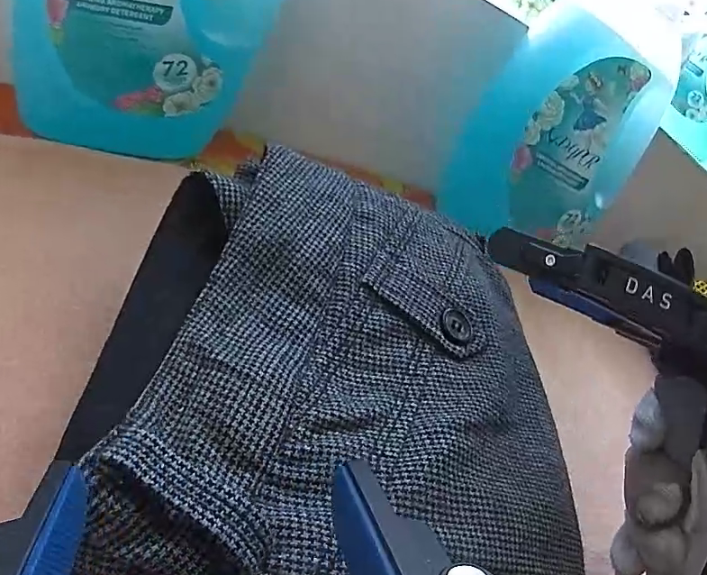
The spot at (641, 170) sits fifty-three centimetres from the camera.
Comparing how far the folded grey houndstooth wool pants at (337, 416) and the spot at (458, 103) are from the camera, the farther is the spot at (458, 103).
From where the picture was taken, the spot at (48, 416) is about eighteen centimetres away.
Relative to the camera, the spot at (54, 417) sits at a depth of eighteen centimetres.
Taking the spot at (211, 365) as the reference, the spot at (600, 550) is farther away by ten centimetres.
